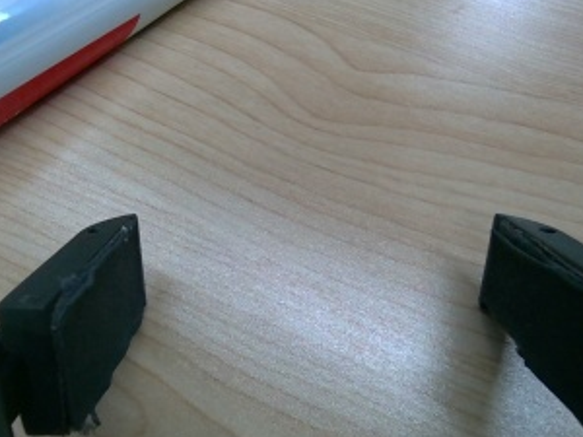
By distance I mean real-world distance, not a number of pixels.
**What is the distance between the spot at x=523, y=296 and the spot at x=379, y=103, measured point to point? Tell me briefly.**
Close to 3.0 inches.

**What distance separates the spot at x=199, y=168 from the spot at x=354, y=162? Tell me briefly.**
approx 1.8 inches

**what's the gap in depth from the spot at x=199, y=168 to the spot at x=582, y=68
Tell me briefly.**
Estimated 0.9 inches.

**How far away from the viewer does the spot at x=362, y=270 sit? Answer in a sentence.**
I'd estimate 4.2 inches.

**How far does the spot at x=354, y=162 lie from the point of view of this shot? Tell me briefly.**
4.8 inches, roughly.

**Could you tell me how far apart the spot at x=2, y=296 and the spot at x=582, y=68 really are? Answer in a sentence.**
I'd say 7.3 inches.

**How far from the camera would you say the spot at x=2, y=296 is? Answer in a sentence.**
That's 4.0 inches.

